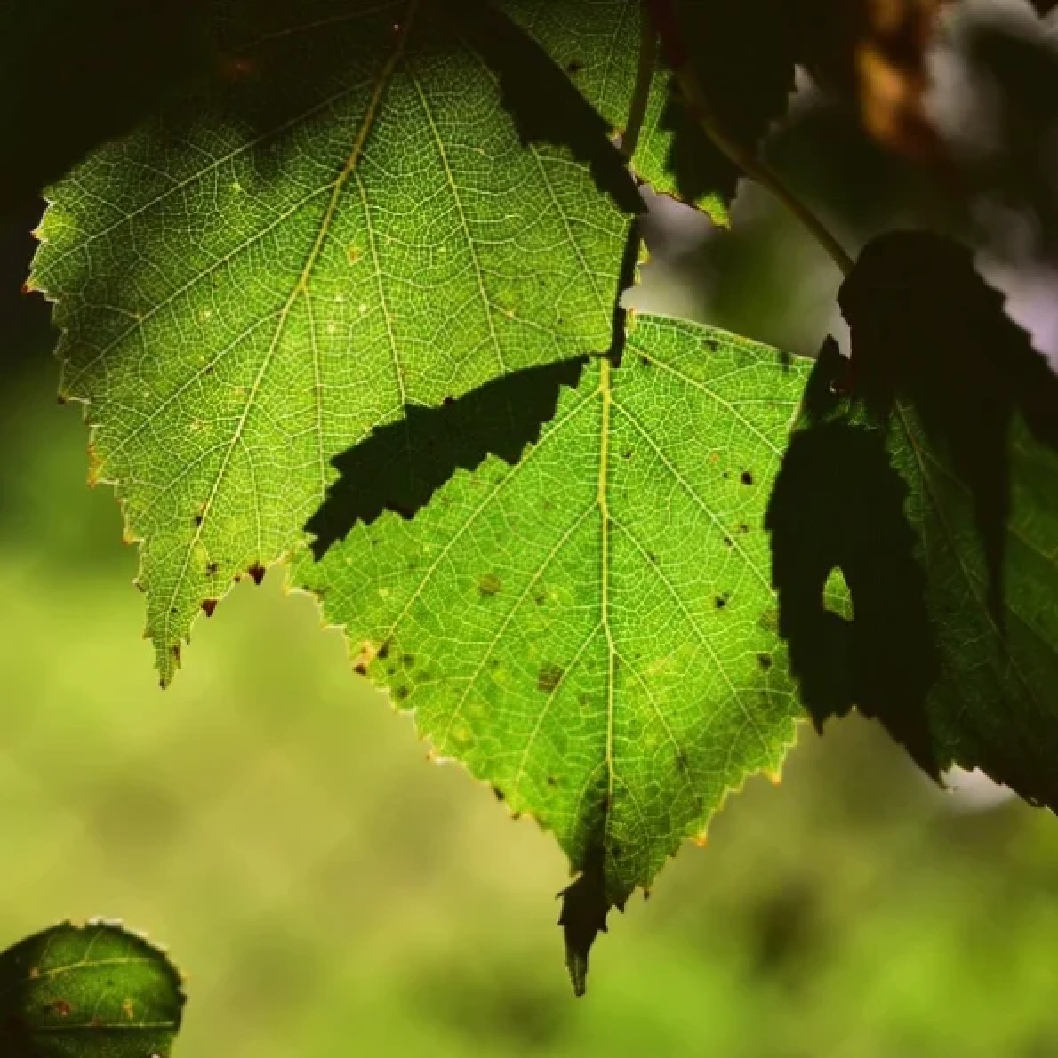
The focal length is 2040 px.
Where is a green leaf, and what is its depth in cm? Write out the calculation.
Pixel: (594, 605)
Edge pixels: (578, 984), (680, 322)
Size in pixels = √((680 − 578)² + (984 − 322)²) = 670 px
Physical size ≈ 4.5 cm
Distance from the camera = focal length × physical size / size in pixels = 2040 × 4.5 / 670 = 13.7 cm
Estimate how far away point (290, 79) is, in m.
0.123
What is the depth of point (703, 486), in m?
0.137
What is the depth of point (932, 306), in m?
0.122
